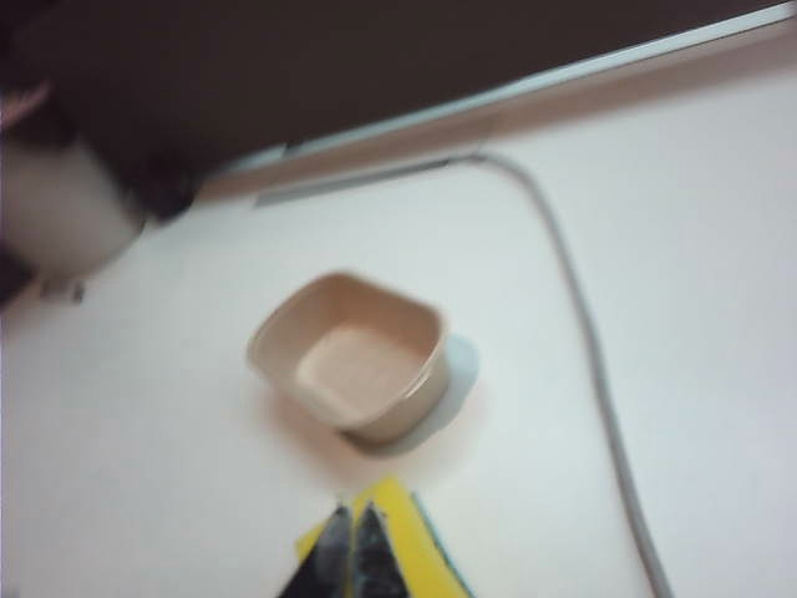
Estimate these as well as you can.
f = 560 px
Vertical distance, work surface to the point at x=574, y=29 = 54 millimetres
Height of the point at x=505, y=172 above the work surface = 0 millimetres
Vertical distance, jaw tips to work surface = 206 millimetres
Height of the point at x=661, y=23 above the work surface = 33 millimetres
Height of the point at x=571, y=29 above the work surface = 55 millimetres
